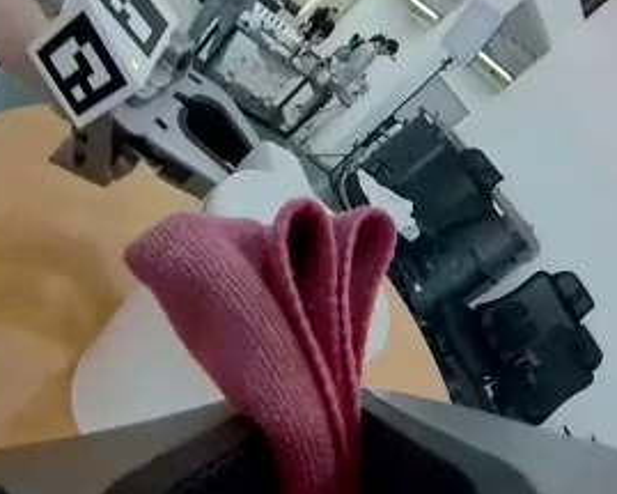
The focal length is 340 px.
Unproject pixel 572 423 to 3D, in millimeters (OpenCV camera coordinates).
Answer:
(1860, 1308, 1993)

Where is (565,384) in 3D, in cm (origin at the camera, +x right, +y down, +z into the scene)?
(175.2, 98.6, 199.5)

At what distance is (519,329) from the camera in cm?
205.7

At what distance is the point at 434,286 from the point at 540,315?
0.738m

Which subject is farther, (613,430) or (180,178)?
(613,430)

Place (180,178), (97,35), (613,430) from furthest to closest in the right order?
1. (613,430)
2. (180,178)
3. (97,35)

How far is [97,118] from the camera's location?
0.632 feet

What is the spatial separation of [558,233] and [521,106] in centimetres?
126.1

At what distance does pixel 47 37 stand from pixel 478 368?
7.459 ft

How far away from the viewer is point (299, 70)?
8.213 feet

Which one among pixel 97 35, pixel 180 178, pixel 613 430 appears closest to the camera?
pixel 97 35

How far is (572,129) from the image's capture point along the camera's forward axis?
2383mm

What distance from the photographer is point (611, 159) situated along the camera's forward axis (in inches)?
83.63

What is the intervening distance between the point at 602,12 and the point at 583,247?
2.329 meters

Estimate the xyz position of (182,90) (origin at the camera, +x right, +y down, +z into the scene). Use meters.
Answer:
(-0.098, -0.118, 0.244)

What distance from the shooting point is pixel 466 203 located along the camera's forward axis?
2.204 meters

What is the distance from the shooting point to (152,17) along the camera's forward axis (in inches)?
7.35

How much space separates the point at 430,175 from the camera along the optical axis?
8.021 ft

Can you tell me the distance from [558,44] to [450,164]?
6.267 feet

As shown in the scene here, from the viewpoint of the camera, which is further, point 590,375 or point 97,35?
point 590,375

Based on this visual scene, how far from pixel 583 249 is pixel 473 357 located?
1269mm

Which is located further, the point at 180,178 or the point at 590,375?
the point at 590,375

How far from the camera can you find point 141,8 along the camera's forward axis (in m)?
0.178
